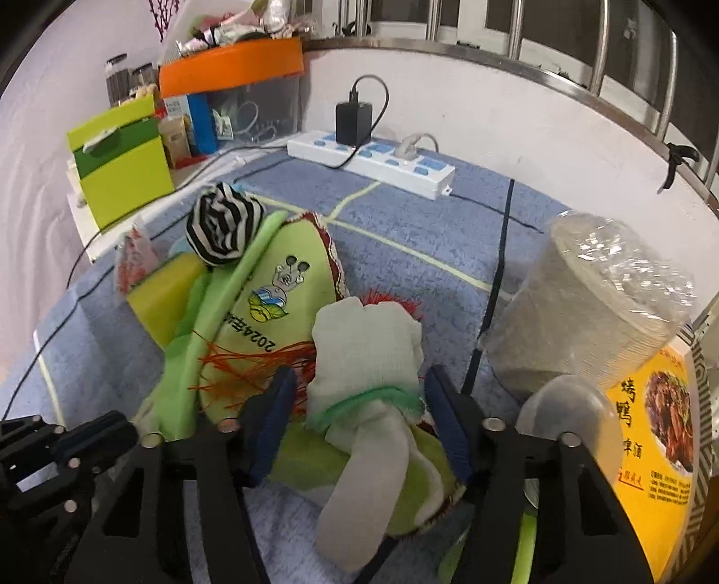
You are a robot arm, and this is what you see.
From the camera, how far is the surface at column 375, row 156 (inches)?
13.4 in
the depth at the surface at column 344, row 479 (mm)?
88 mm
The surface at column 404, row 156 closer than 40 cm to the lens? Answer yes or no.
Yes
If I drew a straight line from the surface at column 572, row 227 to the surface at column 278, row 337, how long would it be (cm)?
15.5 cm
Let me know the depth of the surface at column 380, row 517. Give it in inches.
2.9 in
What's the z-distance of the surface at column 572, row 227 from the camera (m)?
0.096 m
